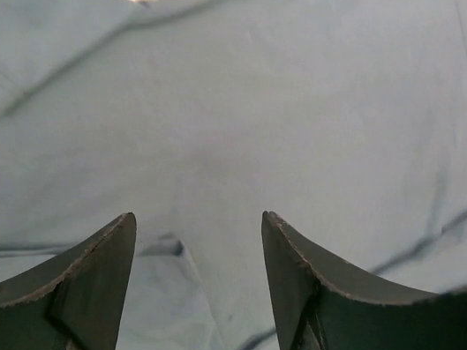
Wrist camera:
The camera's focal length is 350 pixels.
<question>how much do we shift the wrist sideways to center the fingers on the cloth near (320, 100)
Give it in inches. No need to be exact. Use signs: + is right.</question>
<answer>+4</answer>
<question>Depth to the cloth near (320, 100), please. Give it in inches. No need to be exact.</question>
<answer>13</answer>
